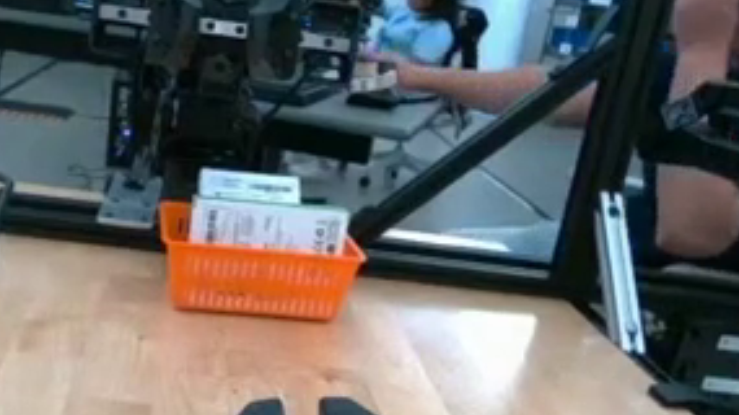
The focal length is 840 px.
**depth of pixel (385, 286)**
~74.9 centimetres

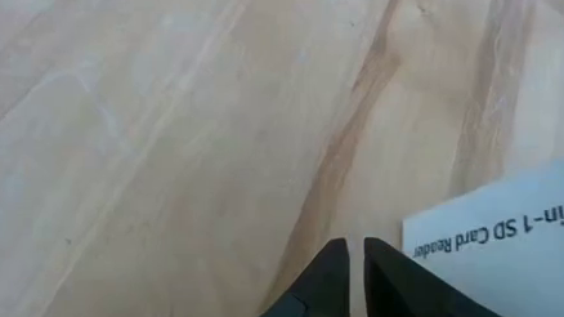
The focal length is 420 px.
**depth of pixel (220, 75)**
~12.9 centimetres

